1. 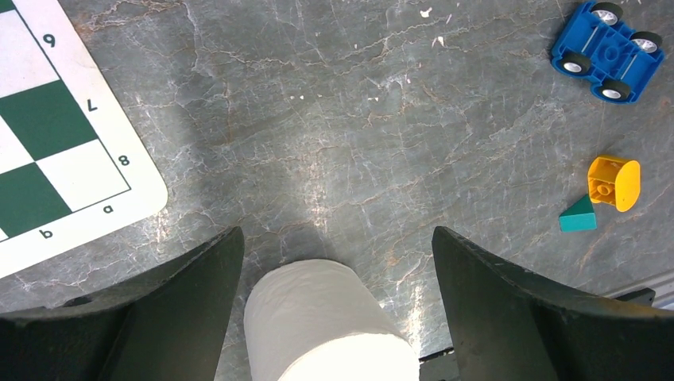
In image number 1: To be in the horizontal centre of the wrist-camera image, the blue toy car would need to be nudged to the left.
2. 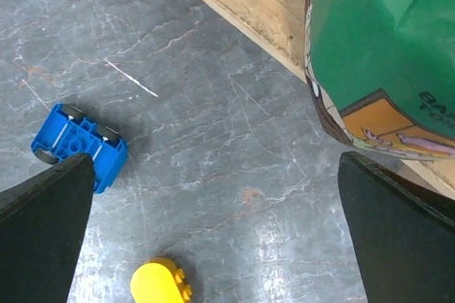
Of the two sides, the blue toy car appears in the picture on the left.
